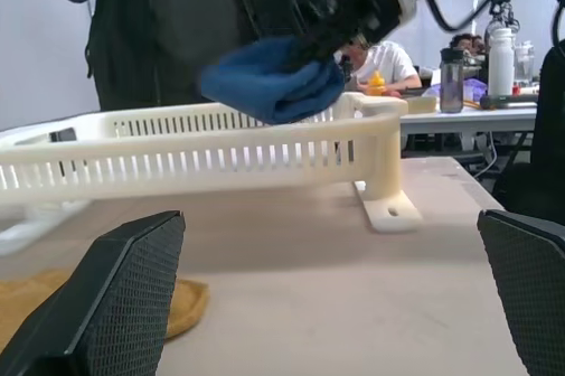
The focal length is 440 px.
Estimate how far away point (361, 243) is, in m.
0.34
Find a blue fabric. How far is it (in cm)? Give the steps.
Position in the image: (250, 83)
Edge pixels: (224, 57), (332, 103)
Apparent span = √((332 − 224)² + (103 − 57)²) = 117 px
True span ≈ 9.3 cm
Depth = focal length × true span / apparent span = 440 × 9.3 / 117 = 35.0 cm
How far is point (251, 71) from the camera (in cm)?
33.3
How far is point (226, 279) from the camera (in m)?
0.30
